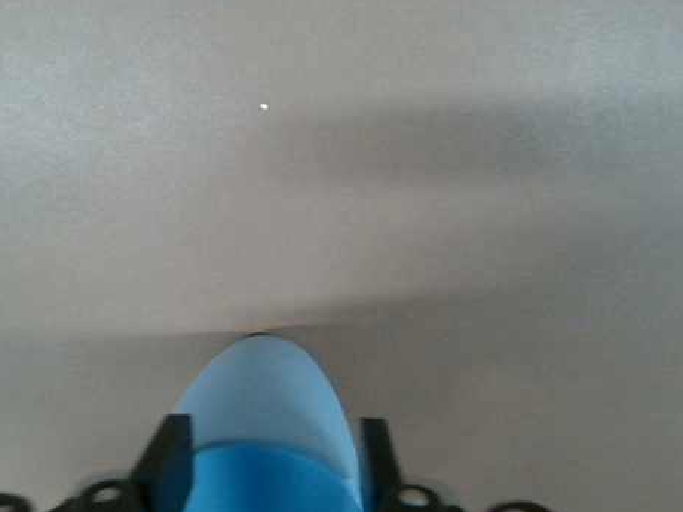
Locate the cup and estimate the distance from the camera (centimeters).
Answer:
[263, 471], 15.8 centimeters

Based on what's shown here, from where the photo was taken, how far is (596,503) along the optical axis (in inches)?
11.73

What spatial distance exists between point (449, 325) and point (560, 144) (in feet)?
0.310

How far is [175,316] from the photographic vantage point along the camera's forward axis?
10.20 inches

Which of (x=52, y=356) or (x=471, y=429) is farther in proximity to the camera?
(x=471, y=429)

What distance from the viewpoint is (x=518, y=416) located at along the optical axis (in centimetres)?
28.4

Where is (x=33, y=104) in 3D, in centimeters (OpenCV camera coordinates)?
(-13.0, -6.4, 23.4)

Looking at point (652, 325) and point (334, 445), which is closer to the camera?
point (334, 445)

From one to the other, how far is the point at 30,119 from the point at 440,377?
0.216 m

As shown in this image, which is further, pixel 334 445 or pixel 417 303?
pixel 417 303

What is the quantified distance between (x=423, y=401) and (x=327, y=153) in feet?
0.414

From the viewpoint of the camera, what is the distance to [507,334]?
0.899ft

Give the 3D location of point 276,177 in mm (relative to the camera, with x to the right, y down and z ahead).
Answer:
(-28, -34, 249)

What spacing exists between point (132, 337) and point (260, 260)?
0.228ft

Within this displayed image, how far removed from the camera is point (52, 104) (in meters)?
0.235

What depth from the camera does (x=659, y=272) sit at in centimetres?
27.3

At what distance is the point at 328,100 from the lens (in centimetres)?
24.4

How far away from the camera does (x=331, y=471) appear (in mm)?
160
